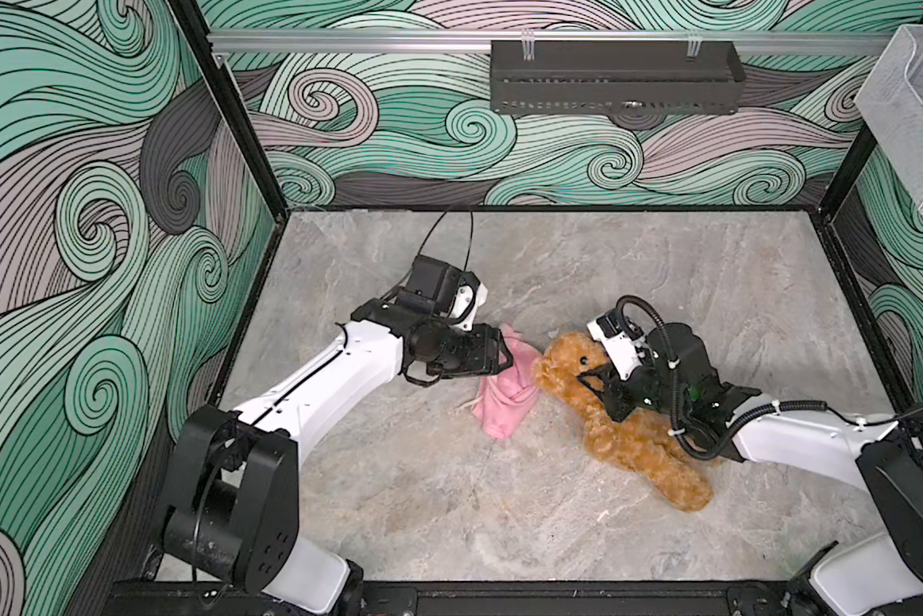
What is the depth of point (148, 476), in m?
0.853
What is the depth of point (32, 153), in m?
0.653
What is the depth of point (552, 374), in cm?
85.6
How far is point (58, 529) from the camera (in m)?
0.692
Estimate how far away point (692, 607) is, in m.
0.776
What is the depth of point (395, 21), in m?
0.954
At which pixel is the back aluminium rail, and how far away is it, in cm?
(686, 41), 95.2 cm
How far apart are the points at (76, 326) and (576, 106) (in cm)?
82.0
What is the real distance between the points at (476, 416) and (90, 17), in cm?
76.0
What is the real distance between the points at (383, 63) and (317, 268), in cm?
41.2
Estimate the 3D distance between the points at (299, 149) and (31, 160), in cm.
53.2
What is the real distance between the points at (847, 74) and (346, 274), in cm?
99.8
